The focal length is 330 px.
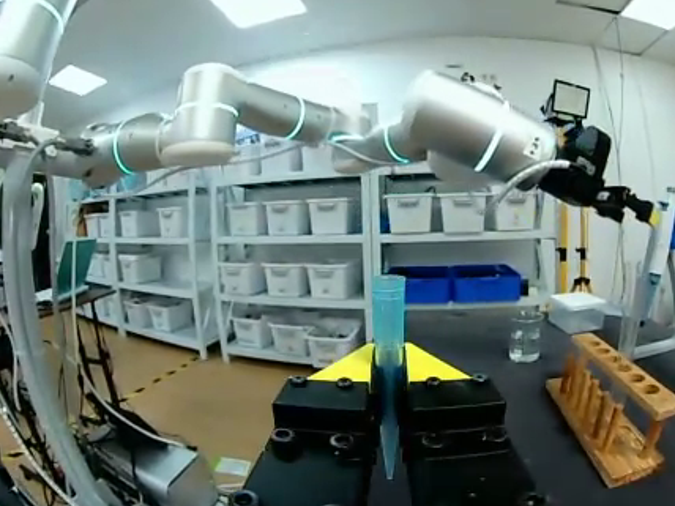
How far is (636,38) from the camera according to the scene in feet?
5.03

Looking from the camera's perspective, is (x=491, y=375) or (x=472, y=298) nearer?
(x=491, y=375)

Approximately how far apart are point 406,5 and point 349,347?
2456 millimetres

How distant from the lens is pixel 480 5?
1794 mm

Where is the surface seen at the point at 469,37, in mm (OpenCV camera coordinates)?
(1065, -1846, 2239)

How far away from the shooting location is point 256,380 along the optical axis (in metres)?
2.11

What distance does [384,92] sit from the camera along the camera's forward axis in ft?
8.14

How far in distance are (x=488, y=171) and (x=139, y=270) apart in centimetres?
314.8

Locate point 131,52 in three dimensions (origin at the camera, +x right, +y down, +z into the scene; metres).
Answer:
(-2.088, -1.809, 2.314)

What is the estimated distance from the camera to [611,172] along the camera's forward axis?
1.97 m

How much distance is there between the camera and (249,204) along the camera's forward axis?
232.4 centimetres

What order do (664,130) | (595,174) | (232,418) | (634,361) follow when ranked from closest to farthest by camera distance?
(595,174) < (634,361) < (232,418) < (664,130)

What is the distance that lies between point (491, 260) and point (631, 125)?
6.027 ft

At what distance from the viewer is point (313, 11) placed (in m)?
2.08

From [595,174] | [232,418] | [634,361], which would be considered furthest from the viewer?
[232,418]

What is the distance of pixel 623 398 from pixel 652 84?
344.8 cm

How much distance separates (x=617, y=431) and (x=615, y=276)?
2.65 metres

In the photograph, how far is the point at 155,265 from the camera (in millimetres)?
2946

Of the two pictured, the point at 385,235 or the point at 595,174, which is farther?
the point at 385,235

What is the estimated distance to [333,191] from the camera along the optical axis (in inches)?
100.70

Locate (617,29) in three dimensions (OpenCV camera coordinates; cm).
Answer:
(224.4, -184.9, 152.1)

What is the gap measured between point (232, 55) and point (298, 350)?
2.67 m
